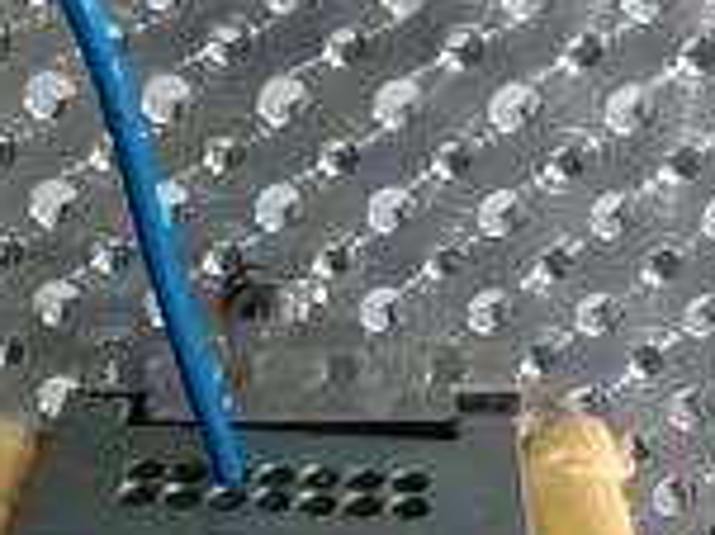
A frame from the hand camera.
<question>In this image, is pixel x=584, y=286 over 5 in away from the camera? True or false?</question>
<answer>True</answer>
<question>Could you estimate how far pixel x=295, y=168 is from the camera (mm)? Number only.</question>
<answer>252</answer>
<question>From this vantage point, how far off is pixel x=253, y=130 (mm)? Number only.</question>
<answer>249</answer>
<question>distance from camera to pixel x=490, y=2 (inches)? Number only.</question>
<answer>9.5</answer>
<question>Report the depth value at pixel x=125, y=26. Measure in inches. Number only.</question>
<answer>9.4</answer>
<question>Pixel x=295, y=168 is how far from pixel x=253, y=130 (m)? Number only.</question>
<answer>0.010</answer>
